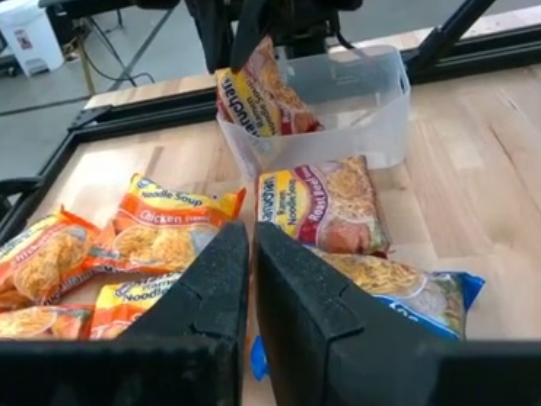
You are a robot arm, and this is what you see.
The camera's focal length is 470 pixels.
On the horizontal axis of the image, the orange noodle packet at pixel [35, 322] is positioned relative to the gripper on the left.
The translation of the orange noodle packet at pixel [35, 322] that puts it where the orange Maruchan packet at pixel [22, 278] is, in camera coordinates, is 28 mm to the left, 26 mm up and 43 mm forward.
